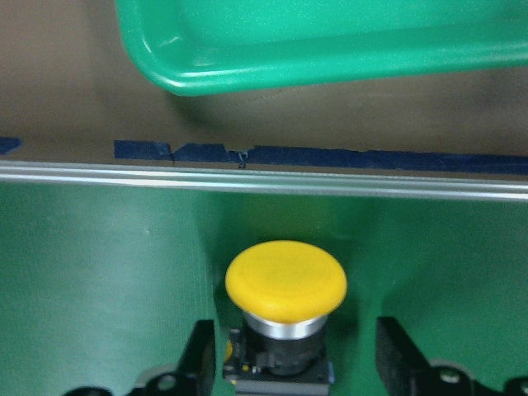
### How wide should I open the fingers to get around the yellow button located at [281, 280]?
4.0 centimeters

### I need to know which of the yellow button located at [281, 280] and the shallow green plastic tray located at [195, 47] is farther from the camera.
The shallow green plastic tray

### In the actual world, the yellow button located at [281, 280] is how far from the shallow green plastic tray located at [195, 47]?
12.0 centimeters

